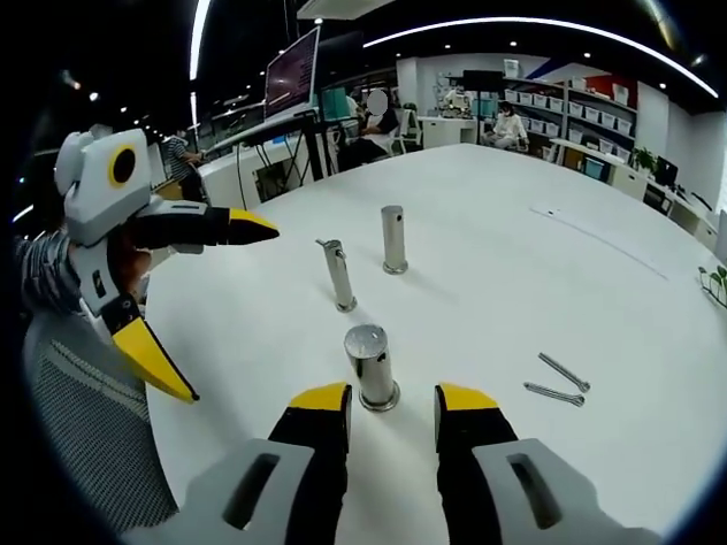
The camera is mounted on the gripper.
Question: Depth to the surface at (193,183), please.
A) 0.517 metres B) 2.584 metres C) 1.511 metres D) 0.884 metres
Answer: B)

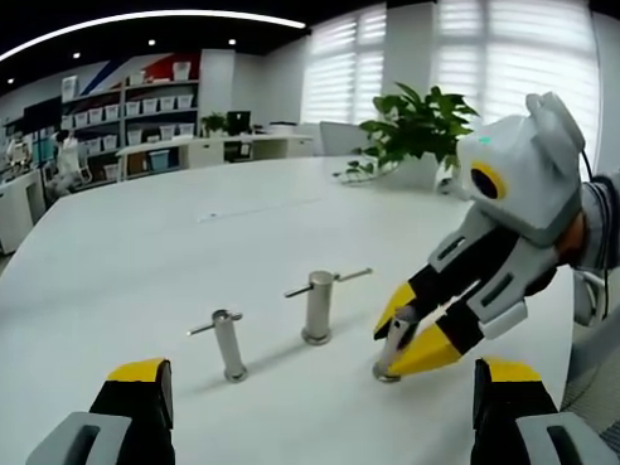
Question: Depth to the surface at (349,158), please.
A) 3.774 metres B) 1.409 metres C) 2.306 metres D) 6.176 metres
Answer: B)

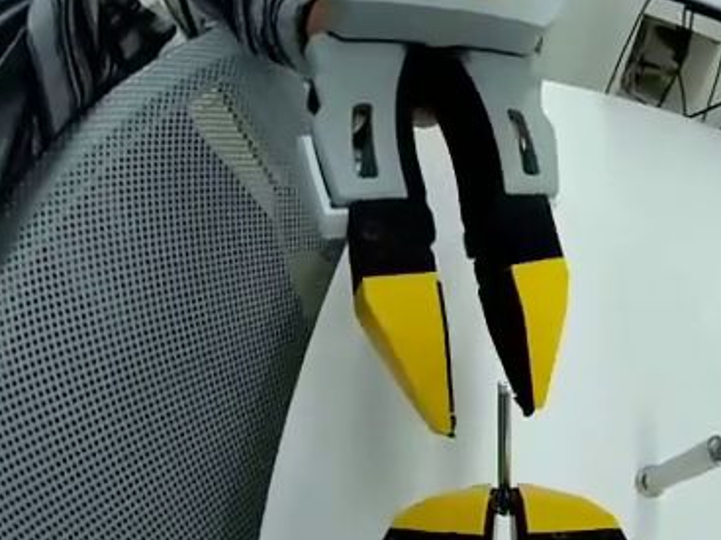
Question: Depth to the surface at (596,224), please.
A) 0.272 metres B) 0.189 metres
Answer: A)

